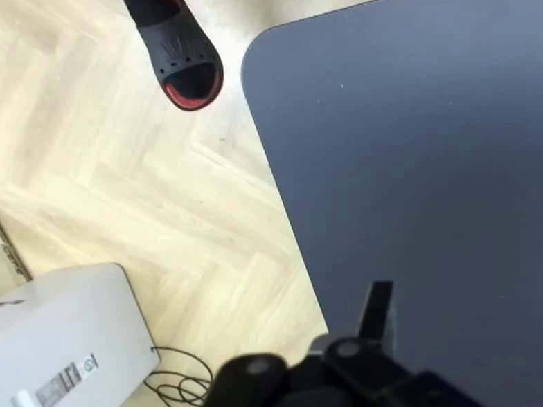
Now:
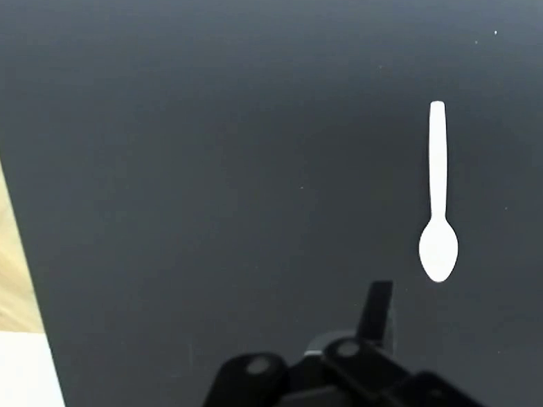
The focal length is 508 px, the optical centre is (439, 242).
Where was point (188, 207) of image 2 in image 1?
[434, 330]
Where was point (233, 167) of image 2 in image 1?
[456, 298]
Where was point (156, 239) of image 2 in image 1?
[418, 354]
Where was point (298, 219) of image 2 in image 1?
[502, 318]
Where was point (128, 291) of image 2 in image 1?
hidden
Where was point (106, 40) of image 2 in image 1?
[375, 249]
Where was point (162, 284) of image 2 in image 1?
hidden
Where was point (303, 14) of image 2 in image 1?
[480, 200]
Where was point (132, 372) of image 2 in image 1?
out of view
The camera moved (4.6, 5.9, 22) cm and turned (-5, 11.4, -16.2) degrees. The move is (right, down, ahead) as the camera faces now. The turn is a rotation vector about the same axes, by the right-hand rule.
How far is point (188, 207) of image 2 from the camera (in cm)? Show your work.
Same point in image 1: (434, 330)
Lens distortion: small
Without the rotation = (434, 330) rotated by (5, -11.4, 16.2) degrees = (315, 268)
Shift in x = 315 - 188 = 127 px
Pixels from centre = 315 - 439 = -124 px
Depth = (focal length * move right - pixels from centre * move ahead) / shift = (508 * 4.6 - (-124) * 22) / 127 = (2336.8 - (-2728)) / 127 = 5064.8 / 127 = 39.9 cm
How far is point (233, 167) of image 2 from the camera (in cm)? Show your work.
Same point in image 1: (456, 298)
Lens distortion: small
Without the rotation = (456, 298) rotated by (5, -11.4, 16.2) degrees = (345, 243)
Shift in x = 345 - 233 = 112 px
Pixels from centre = 345 - 439 = -94 px
Depth = (focal length * move right - pixels from centre * move ahead) / shift = (508 * 4.6 - (-94) * 22) / 112 = (2336.8 - (-2068)) / 112 = 4404.8 / 112 = 39.3 cm
